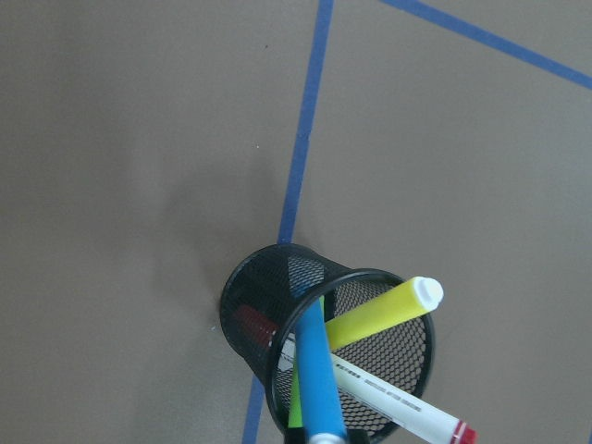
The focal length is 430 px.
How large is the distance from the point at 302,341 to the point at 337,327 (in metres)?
0.031

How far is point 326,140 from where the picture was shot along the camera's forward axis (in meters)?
0.300

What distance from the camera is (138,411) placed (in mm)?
270

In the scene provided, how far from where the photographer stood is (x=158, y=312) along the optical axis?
0.267 meters

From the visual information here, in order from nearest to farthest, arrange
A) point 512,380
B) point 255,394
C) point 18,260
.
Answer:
point 18,260 < point 255,394 < point 512,380

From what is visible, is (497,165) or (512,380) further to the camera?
(512,380)

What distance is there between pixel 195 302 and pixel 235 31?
171 millimetres

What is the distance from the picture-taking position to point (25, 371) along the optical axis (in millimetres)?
241

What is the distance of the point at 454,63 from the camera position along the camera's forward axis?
1.103 ft

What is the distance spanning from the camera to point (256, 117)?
0.277 meters

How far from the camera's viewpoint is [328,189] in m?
0.305

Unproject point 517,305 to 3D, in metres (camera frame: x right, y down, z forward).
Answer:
(0.207, 0.077, 0.401)

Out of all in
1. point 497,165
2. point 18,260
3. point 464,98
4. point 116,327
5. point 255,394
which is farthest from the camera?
point 497,165

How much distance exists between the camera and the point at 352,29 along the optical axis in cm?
29.7

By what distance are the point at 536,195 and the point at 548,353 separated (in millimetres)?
164

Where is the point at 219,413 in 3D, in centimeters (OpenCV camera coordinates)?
(-5.2, 12.9, 29.2)

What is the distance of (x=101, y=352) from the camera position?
256mm

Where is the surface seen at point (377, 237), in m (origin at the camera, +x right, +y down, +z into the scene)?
(0.062, 0.010, 0.328)

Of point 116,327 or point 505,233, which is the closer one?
point 116,327

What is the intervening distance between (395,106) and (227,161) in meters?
0.135

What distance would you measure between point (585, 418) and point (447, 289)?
10.61 inches

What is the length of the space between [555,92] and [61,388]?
0.450m

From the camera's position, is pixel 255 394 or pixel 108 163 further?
pixel 255 394
